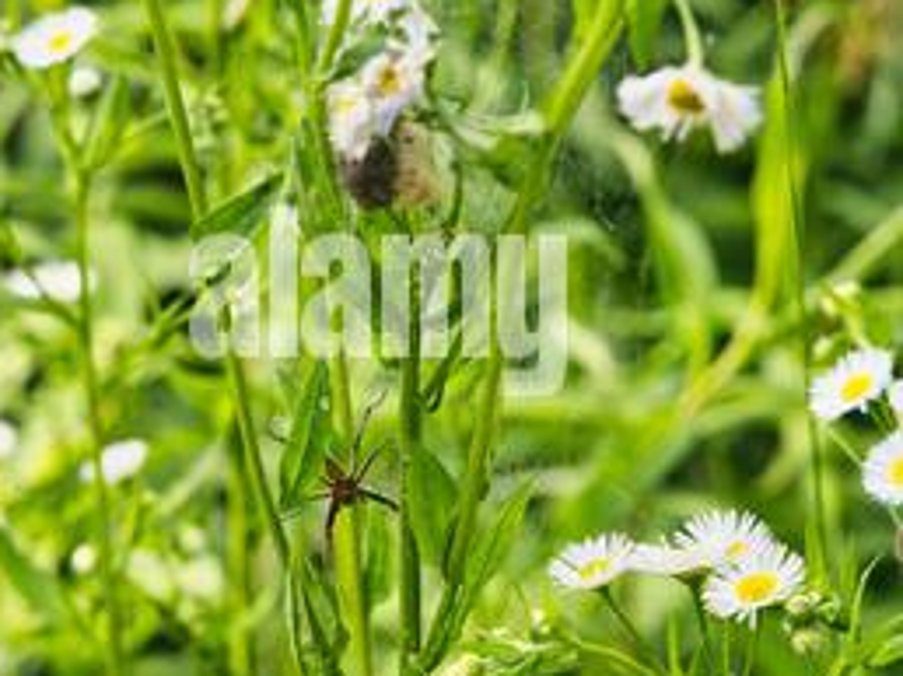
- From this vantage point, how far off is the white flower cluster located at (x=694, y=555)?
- 526 mm
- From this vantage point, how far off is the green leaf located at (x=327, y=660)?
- 539 mm
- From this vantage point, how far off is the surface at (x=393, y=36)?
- 513 mm
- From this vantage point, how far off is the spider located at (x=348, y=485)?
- 551 mm
